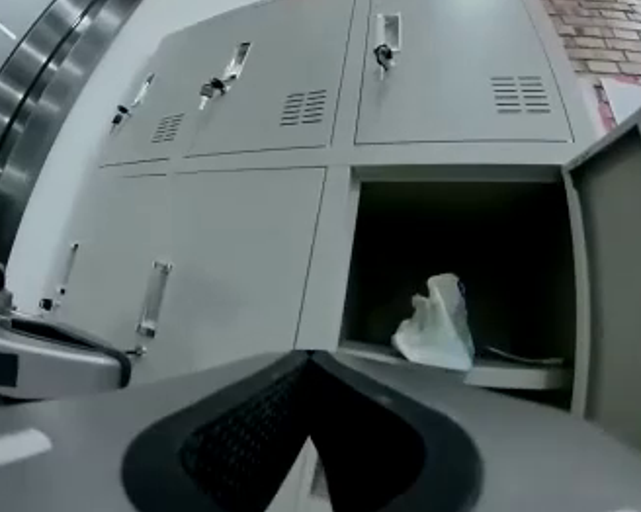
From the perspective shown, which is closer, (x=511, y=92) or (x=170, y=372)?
(x=511, y=92)

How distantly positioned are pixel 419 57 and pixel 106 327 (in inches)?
24.52

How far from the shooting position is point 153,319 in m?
0.381

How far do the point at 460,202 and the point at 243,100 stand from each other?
14.69 inches

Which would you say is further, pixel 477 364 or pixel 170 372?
pixel 170 372

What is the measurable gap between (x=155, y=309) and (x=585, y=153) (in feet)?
1.789

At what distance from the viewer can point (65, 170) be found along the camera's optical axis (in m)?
0.513

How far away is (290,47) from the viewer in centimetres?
43.6

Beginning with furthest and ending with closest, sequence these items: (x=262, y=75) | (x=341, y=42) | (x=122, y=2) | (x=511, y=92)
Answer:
(x=122, y=2) > (x=262, y=75) > (x=341, y=42) > (x=511, y=92)

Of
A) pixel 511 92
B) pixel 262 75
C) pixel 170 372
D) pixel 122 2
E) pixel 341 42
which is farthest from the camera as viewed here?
pixel 122 2

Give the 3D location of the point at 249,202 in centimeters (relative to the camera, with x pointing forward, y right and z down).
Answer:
(37.6, -9.4, -6.9)

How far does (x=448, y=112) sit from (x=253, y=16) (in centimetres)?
50.3

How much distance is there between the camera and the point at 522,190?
30.4 cm

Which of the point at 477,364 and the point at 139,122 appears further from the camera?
the point at 139,122

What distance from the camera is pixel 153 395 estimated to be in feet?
0.220

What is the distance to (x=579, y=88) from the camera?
0.256m

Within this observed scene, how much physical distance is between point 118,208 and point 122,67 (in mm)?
425

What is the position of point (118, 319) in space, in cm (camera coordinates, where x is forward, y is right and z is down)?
(40.5, -30.7, 10.5)

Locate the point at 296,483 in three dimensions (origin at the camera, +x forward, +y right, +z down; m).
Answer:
(0.279, -0.025, 0.240)

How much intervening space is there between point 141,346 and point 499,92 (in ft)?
1.889

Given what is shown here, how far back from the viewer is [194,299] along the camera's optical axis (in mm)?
367

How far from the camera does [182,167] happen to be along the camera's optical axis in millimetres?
441

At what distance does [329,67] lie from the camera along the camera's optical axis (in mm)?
393
